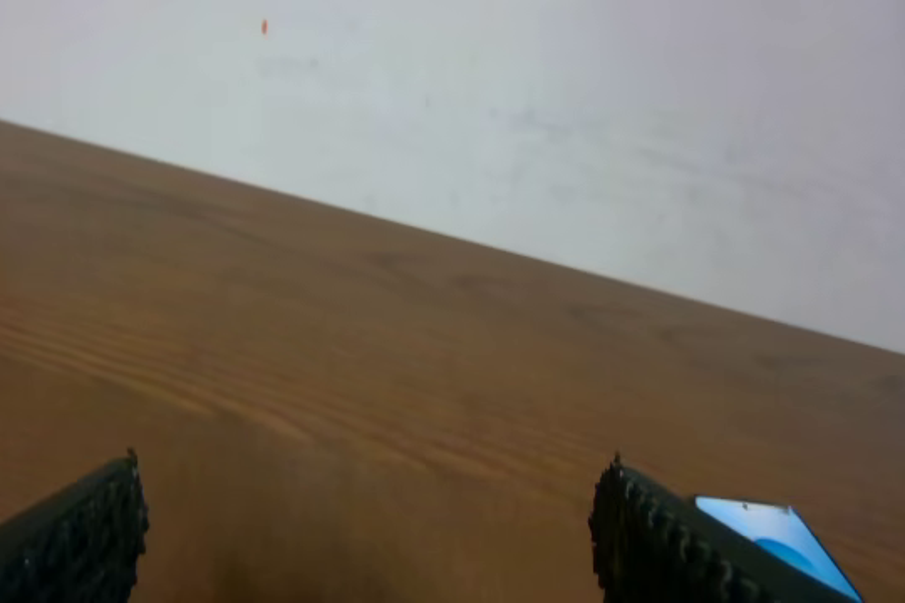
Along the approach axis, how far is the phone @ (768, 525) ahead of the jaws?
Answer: 166 mm
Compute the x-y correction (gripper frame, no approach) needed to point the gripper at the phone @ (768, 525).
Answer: right by 240 mm; down by 195 mm
